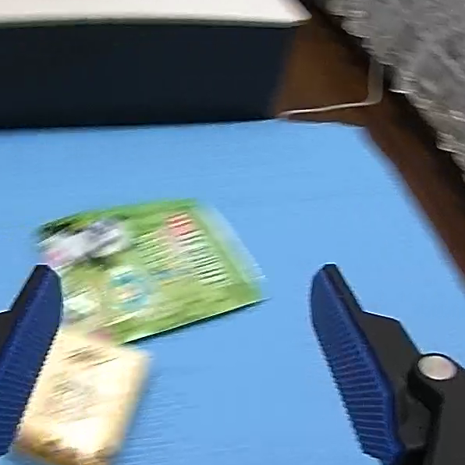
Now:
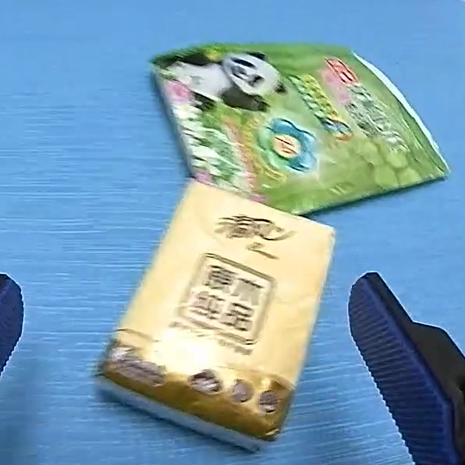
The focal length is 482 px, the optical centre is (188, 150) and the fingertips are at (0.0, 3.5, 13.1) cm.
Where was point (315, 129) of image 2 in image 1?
[150, 277]
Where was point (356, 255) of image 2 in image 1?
[173, 367]
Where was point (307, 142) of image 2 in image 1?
[144, 287]
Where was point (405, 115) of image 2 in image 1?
[232, 256]
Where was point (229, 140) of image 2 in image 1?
[86, 291]
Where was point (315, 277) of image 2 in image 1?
[133, 385]
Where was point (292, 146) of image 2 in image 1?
[132, 291]
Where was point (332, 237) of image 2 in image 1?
[149, 357]
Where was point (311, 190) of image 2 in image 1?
[140, 324]
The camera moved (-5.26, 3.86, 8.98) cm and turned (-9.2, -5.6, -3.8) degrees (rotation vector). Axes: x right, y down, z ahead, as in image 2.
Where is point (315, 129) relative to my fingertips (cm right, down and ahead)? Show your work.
Match in image 1: (150, 277)
Lens distortion: small
Without the rotation = (150, 277) rotated by (9.2, 5.6, 3.8) degrees = (192, 195)
Parallax in x = 192 - 315 = -123 px
Pixels from centre = 192 - 188 = 4 px
Depth = (focal length · move right - pixels from centre · move ahead) / parallax = (482 · (-5.26) - 4 · 8.98) / (-123) = (-2535.32 - 35.92) / (-123) = -2571.24 / (-123) = 20.9 cm
Right of the camera ≈ 5.7 cm
Down from the camera ≈ -1.0 cm
From the fingertips = (right, down, depth) - fingertips = (5.7, -1.0, 20.9) - (0.0, 3.5, 13.1) = (5.7, -4.5, 7.8) cm
Between the fingers? no
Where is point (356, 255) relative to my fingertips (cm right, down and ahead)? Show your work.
Match in image 1: (173, 367)
Lens distortion: too large to triangulate
Estimated depth ≈ 17.4 cm
Right of the camera ≈ 6.4 cm
Down from the camera ≈ 4.0 cm
From the fingertips = (right, down, depth) - fingertips = (6.4, 4.0, 17.4) - (0.0, 3.5, 13.1) = (6.4, 0.5, 4.3) cm
Between the fingers? no
